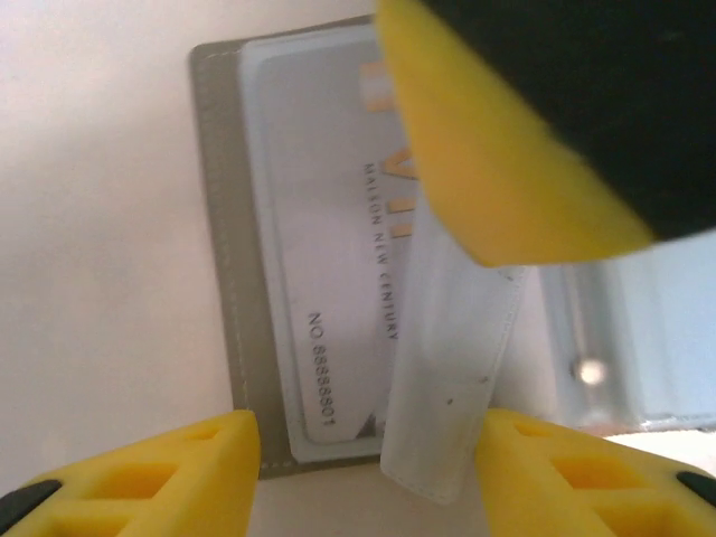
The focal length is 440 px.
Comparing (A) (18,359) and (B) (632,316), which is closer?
(B) (632,316)

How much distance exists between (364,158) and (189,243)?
1.94 inches

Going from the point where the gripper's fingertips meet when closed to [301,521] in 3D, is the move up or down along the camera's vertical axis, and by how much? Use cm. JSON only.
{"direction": "down", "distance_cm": 2.7}

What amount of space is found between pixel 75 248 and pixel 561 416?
0.423 ft

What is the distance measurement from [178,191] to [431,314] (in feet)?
0.233

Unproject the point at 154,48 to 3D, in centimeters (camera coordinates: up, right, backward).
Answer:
(5.8, -5.4, -11.5)

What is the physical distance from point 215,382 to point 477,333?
6.5 cm

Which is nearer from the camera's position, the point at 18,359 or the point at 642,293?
the point at 642,293

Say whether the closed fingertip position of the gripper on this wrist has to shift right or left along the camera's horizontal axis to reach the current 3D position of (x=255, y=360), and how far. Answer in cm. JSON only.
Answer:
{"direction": "left", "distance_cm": 2.7}

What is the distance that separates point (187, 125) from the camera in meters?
0.114

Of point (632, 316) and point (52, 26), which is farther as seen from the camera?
point (52, 26)

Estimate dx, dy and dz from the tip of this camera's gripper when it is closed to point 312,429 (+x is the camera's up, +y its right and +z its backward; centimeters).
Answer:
(-0.4, -1.3, -1.3)

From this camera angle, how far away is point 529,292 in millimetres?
101

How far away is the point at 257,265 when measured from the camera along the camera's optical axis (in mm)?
110

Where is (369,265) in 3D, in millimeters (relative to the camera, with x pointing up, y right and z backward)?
(1, 3, -107)

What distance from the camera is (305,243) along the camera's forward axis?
0.357 feet

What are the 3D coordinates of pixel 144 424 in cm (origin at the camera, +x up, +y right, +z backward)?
(-4.0, -5.5, -11.2)

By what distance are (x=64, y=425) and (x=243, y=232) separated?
0.070 metres

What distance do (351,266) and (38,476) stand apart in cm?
9.9

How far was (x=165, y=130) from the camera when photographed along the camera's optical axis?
0.114 m

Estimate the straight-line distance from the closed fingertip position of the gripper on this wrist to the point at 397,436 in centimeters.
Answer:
0.9

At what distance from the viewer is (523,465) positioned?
0.067m

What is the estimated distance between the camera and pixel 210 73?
0.113 metres

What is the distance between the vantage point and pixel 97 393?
4.48 inches

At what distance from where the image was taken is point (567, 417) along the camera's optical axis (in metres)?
0.100
